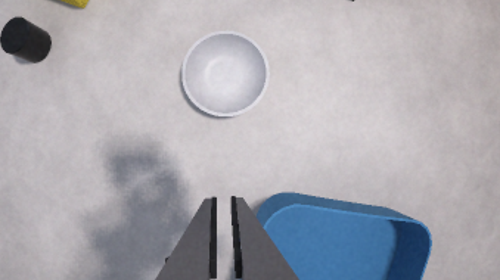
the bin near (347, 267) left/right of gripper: Right.
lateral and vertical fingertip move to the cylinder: 19.1 cm to the left, 6.4 cm up.
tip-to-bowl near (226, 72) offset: 0.5 cm to the right, 2.7 cm up, 20.2 cm forward.
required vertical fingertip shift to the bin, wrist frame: 15.9 cm down.
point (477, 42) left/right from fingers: 30.7 cm to the right.
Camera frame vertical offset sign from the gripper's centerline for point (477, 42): Up.
